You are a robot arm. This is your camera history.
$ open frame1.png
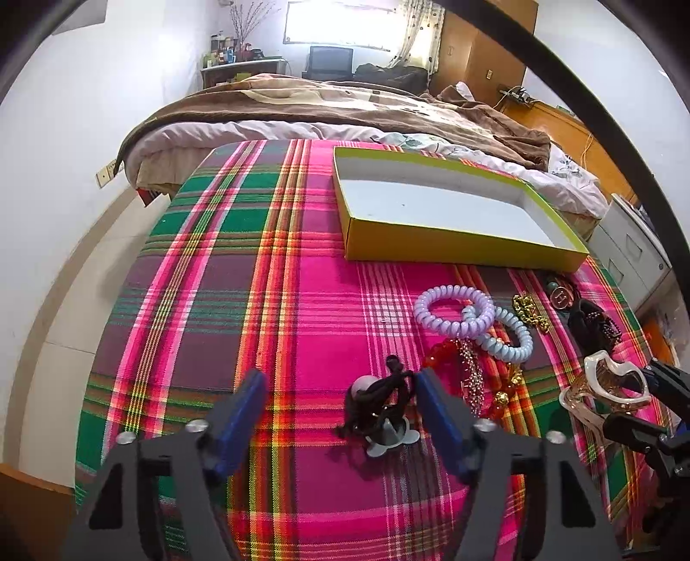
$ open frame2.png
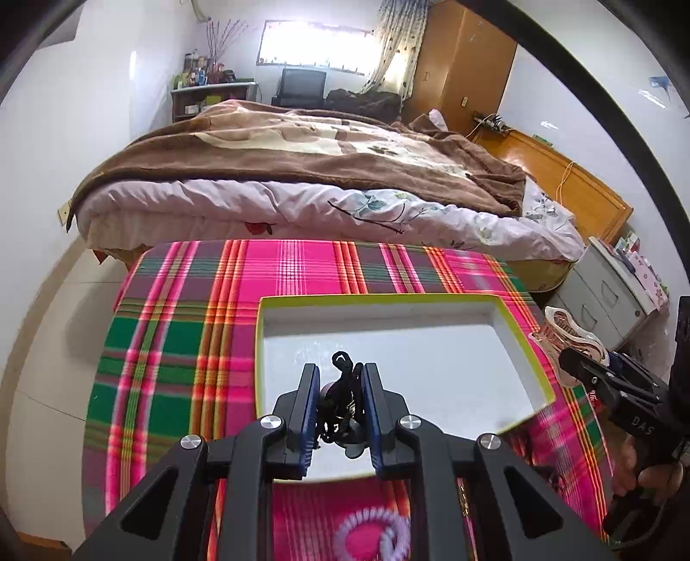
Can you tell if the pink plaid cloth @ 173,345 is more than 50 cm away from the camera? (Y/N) N
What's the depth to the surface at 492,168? 115.2 cm
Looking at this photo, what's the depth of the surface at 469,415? 21.1 cm
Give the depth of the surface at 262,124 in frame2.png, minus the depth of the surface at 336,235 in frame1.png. 68.7 cm
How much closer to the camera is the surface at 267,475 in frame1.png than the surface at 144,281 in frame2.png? 15.0 cm
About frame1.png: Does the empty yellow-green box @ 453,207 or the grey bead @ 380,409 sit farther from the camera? the empty yellow-green box
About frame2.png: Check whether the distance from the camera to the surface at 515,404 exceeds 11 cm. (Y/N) Y
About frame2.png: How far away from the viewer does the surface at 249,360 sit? 21.6 cm
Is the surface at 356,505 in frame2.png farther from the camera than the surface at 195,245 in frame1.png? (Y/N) N
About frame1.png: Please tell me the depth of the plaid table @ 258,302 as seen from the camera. 15.4 cm
